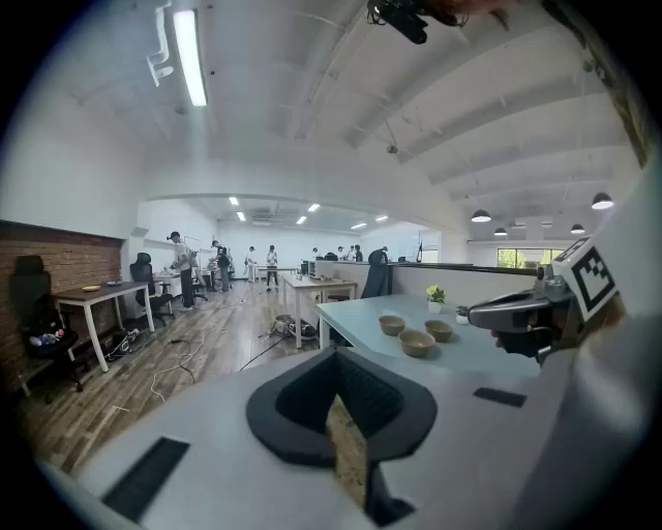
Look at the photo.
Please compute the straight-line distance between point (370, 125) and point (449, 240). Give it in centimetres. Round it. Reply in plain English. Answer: Point (449, 240) lies at a distance from point (370, 125) of about 464 cm.
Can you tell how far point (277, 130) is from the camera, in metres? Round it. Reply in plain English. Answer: Measured from the camera, point (277, 130) is 2.25 m away.
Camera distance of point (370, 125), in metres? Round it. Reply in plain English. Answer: Measured from the camera, point (370, 125) is 2.24 m away.
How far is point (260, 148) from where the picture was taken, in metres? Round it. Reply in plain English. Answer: The distance between the lens and point (260, 148) is 2.26 m.
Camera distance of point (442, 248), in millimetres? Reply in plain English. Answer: The estimated depth of point (442, 248) from the camera is 4726 mm.
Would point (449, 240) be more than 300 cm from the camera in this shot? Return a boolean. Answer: True
